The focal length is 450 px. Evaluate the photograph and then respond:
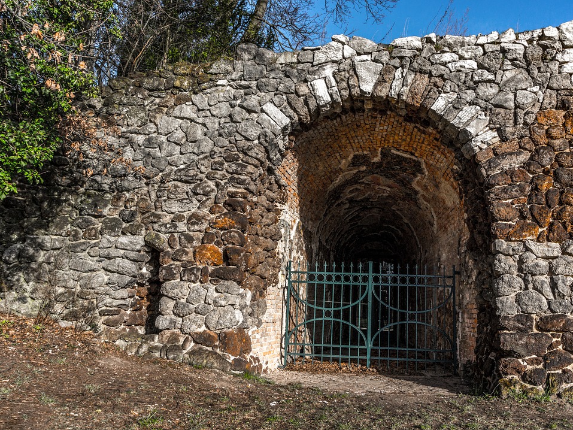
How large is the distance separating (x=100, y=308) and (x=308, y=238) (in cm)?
403

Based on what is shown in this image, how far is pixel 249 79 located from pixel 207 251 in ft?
8.50

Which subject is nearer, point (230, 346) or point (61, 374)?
point (61, 374)

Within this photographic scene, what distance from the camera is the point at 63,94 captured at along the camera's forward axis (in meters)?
5.55

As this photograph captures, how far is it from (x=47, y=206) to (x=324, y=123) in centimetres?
416

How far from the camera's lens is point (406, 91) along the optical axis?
6.22m

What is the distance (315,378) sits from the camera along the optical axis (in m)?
6.30

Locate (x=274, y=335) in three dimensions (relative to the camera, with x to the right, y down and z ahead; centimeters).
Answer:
(-17, 181, 680)

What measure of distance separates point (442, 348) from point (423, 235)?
308 cm

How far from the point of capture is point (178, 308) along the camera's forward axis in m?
5.94

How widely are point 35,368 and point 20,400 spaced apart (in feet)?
2.91

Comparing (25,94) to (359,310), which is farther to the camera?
(359,310)

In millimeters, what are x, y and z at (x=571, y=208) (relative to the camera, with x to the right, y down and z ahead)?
(3585, -87, 5432)

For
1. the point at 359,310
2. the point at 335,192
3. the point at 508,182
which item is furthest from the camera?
the point at 335,192

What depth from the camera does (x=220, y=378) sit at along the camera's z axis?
17.7 feet

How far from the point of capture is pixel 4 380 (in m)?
4.34

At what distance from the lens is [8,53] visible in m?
5.06

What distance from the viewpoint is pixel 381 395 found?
5296 mm

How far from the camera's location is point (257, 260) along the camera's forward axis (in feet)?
20.5

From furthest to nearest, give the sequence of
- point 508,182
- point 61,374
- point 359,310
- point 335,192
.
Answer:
point 335,192 → point 359,310 → point 508,182 → point 61,374

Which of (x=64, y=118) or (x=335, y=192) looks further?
(x=335, y=192)

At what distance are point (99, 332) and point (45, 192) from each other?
209 cm

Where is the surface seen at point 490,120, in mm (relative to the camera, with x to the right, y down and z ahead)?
(2775, -1289, 5936)
